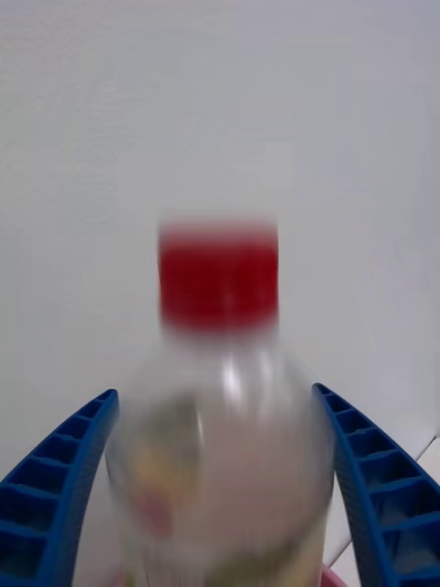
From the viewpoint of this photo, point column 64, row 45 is 15.2 cm away.
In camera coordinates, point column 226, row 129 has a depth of 21.2 cm.
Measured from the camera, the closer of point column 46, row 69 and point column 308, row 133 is point column 46, row 69.
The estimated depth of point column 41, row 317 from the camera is 16.3 cm.
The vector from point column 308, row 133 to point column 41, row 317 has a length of 21.5 cm.
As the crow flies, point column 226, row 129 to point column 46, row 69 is 9.9 cm.
